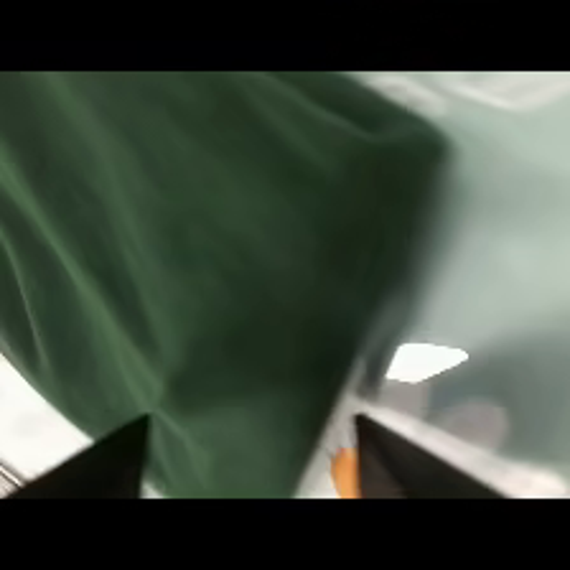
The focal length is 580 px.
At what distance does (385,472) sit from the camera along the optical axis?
165mm

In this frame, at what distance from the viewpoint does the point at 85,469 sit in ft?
0.482

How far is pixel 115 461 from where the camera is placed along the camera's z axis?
15.6 centimetres

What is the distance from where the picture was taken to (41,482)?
13.9 cm

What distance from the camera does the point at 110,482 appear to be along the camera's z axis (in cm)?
15.2

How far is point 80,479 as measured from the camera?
0.140 m

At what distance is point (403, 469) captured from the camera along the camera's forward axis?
0.503ft

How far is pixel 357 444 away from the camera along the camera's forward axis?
7.40 inches
